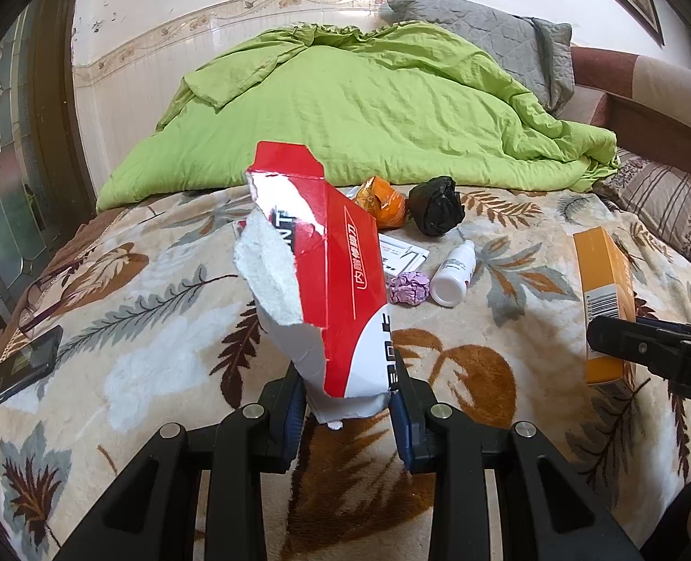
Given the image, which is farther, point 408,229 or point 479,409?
point 408,229

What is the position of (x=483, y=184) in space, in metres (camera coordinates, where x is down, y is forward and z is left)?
(-0.181, 0.465, -0.258)

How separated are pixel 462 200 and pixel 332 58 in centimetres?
47.1

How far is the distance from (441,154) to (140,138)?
98.7 centimetres

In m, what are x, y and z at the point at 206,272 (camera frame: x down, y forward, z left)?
(-0.008, 0.251, 0.134)

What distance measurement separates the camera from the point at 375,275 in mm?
90

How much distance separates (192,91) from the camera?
0.49m

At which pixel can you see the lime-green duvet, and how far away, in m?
(373, 111), 0.503 m

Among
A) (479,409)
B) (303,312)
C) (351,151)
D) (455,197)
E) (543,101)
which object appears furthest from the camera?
(543,101)

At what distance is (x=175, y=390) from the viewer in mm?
151

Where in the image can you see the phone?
[23, 367]

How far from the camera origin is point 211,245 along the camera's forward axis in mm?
280

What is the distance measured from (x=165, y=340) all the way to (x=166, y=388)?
51 mm

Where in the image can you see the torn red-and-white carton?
[324, 291]

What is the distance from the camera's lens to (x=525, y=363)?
0.16 meters

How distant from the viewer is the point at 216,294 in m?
0.23

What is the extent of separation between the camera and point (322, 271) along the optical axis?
0.07 meters

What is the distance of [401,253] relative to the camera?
265 millimetres

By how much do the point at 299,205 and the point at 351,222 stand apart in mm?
20

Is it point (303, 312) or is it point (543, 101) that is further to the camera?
point (543, 101)
